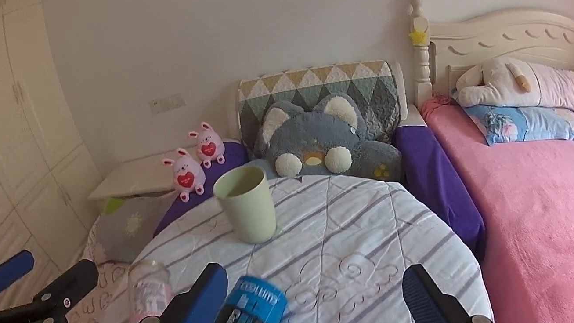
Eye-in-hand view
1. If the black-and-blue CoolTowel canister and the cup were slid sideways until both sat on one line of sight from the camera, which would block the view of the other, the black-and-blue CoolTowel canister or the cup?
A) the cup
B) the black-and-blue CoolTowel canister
B
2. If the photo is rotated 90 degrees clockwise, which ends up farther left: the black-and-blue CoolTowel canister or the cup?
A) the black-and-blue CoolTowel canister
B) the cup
A
